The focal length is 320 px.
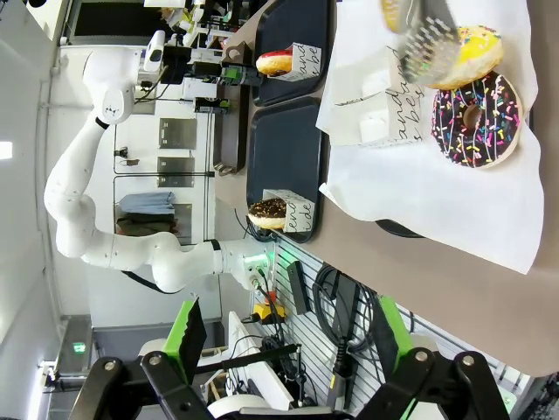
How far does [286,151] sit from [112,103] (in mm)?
384

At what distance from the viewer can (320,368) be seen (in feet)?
2.624

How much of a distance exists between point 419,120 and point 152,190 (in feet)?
13.147

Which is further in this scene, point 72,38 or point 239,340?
point 72,38

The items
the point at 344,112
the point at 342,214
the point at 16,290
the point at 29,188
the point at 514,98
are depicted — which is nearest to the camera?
the point at 514,98

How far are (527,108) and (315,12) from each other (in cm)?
44.6

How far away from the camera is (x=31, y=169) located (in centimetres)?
301.1

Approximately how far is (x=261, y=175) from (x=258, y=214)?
221 mm

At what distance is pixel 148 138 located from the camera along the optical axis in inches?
149.17

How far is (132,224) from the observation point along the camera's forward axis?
12.630 feet

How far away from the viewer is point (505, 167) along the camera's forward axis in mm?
227

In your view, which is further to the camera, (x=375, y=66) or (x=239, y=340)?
(x=239, y=340)

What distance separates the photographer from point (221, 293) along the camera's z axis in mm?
4162

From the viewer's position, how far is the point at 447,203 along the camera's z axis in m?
0.290

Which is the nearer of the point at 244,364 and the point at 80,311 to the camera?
the point at 244,364

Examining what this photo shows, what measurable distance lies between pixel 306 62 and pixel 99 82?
0.427 metres

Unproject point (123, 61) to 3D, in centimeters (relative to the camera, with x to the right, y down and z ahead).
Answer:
(-32.6, -32.2, 54.9)

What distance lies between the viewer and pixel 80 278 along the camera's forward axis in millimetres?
3728

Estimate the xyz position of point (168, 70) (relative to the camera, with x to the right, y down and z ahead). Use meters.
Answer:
(-0.241, -0.313, 0.601)

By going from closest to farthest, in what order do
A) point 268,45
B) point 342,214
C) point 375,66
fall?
point 375,66, point 342,214, point 268,45

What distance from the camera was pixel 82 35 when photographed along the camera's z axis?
3225 millimetres

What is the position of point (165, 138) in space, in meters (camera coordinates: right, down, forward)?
(-1.503, -1.015, 3.882)

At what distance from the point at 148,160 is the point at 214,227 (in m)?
1.270
